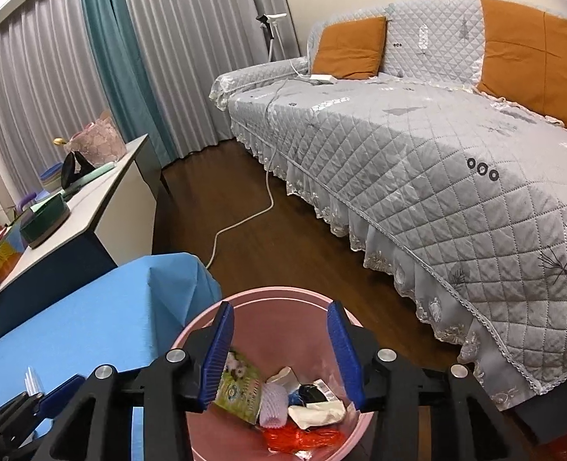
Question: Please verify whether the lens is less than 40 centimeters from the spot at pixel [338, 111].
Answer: No

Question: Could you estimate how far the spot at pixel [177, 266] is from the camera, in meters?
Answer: 0.452 meters

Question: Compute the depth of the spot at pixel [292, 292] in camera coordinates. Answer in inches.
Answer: 12.5 inches

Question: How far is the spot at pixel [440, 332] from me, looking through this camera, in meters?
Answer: 0.387 meters

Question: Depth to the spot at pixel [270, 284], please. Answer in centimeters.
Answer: 71.5 centimeters

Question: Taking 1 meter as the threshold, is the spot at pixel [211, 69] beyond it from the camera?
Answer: Yes

